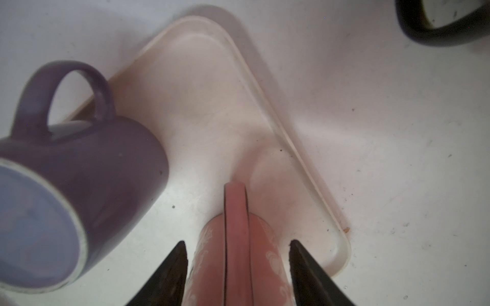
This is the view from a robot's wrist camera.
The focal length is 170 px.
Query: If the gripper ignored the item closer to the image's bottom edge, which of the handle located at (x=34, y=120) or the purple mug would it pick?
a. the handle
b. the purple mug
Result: a
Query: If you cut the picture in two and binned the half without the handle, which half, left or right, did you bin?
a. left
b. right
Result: b
